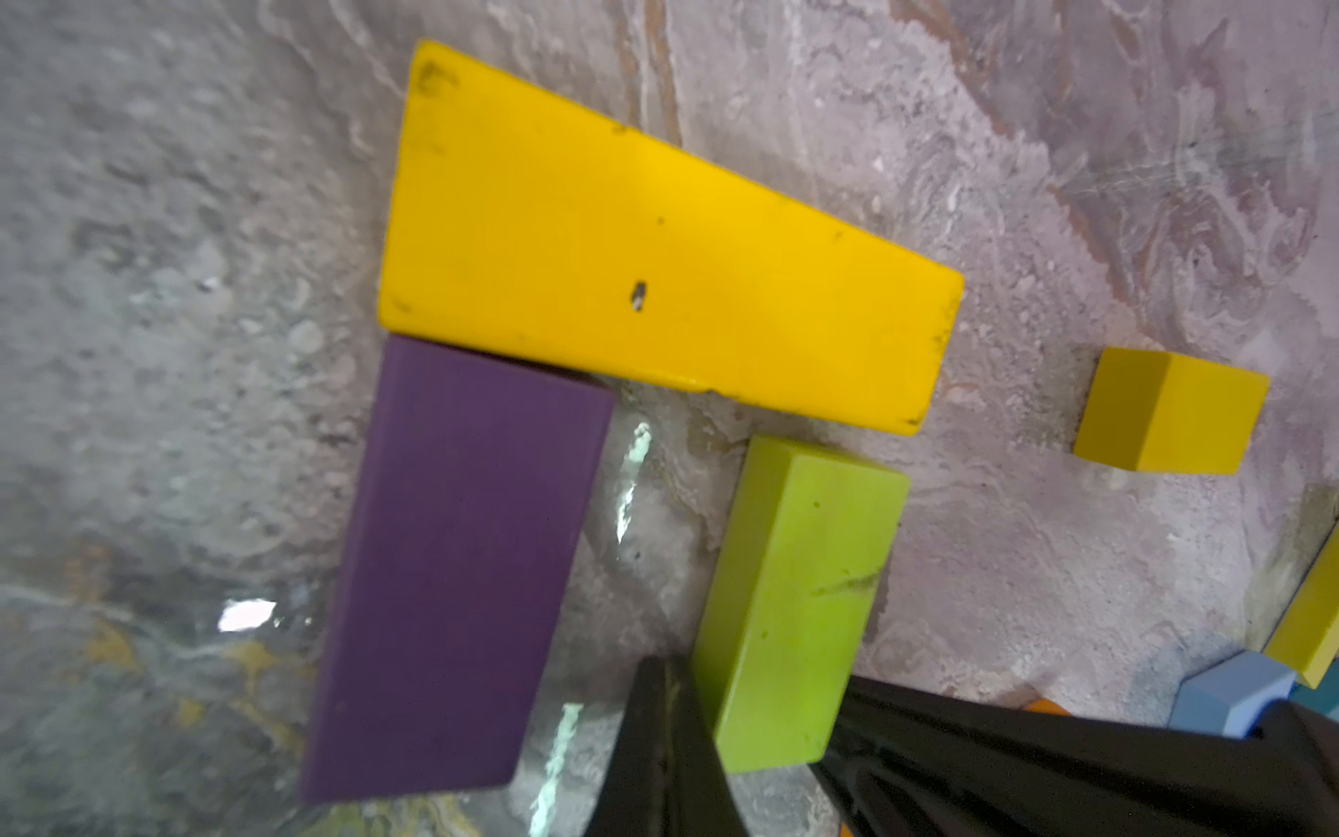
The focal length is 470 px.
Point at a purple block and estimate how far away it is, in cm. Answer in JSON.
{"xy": [464, 572], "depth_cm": 6.3}
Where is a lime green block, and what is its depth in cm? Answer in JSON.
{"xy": [790, 602], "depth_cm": 8.6}
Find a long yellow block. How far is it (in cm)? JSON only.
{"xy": [653, 246], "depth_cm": 6.3}
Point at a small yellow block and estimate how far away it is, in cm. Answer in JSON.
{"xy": [1169, 413], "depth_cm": 12.2}
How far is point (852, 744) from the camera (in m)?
0.101
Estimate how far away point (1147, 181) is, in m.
0.123
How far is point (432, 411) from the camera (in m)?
0.057
